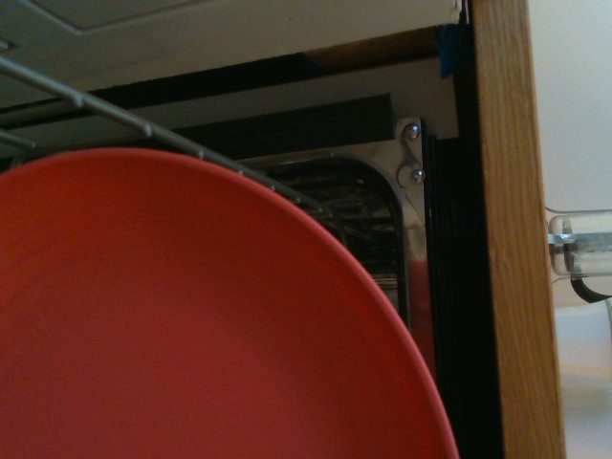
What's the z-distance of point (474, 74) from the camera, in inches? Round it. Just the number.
12
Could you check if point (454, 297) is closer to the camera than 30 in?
yes
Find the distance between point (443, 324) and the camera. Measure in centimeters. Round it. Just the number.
32
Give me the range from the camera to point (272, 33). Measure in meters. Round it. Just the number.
0.30
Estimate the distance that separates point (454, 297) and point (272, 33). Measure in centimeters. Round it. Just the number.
17
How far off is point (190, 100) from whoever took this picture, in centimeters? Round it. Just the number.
40
